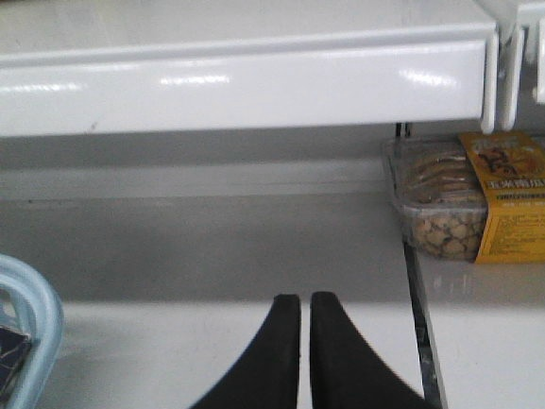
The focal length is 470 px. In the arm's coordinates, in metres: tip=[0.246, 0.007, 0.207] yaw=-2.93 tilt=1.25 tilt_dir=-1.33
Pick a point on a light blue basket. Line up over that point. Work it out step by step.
Light blue basket: at (34, 299)
Where the gripper would land: (303, 328)
Offset right in the picture ≈ -0.177 m
Offset up in the picture ≈ 0.119 m
Picture right, in the arm's axes = (cos(yaw), sin(yaw)) = (cos(-2.93), sin(-2.93)) = (-0.978, -0.210)
Picture up, in the arm's axes = (-sin(yaw), cos(yaw)) = (0.210, -0.978)
Move = offset right * picture right + offset up * picture up = -0.177 * (-0.978, -0.210) + 0.119 * (0.210, -0.978) = (0.198, -0.079) m
New position = tip + move = (0.246, 0.007) + (0.198, -0.079) = (0.444, -0.072) m
Distance to move = sqrt(0.198^2 + (-0.079)^2) = 0.213 m
Already lined up (within 0.02 m)? 0.213 >= 0.02, so no
